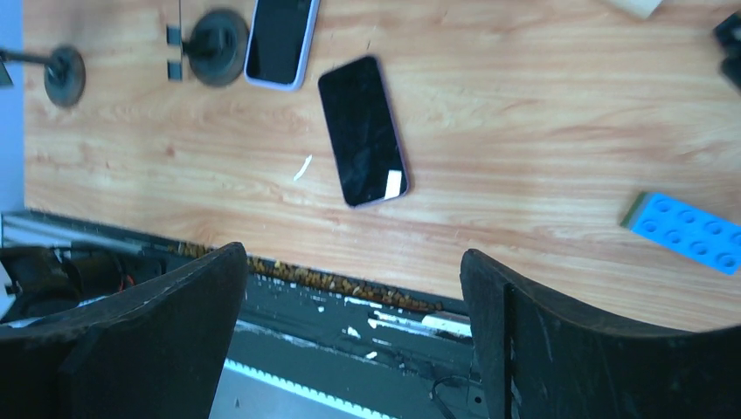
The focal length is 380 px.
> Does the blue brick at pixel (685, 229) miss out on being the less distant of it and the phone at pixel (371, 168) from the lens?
no
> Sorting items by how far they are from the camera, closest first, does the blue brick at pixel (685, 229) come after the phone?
no
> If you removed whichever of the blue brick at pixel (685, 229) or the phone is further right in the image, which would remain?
the phone
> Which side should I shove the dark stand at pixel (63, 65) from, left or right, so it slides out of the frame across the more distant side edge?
left
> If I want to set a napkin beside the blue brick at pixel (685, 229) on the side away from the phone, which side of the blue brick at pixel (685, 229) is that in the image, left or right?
right
